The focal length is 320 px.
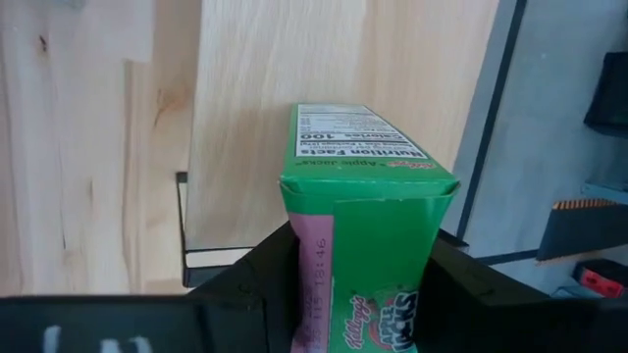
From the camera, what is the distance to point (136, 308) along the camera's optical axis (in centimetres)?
3.5

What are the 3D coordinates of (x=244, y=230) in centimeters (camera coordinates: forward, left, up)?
(19.2, 4.4, -3.2)

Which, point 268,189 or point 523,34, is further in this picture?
point 523,34

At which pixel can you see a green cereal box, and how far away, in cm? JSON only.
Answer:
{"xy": [365, 200], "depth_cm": 6.8}

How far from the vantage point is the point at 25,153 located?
0.254 meters

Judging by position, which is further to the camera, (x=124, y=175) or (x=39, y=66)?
(x=124, y=175)

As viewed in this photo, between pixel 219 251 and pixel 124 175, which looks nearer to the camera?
pixel 219 251

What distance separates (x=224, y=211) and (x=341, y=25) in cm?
12.6

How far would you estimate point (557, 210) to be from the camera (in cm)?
225.5

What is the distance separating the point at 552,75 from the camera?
1.805m

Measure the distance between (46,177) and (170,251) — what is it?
12.5 centimetres

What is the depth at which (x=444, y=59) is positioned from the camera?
216mm

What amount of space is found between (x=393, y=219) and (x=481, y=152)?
1886 mm

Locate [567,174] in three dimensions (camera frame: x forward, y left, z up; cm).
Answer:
(217.1, -172.3, 3.0)

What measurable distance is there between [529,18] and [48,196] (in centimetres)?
203.9

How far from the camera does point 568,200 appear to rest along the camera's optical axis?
2277 millimetres

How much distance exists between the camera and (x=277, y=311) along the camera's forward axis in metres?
0.068

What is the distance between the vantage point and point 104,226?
295mm
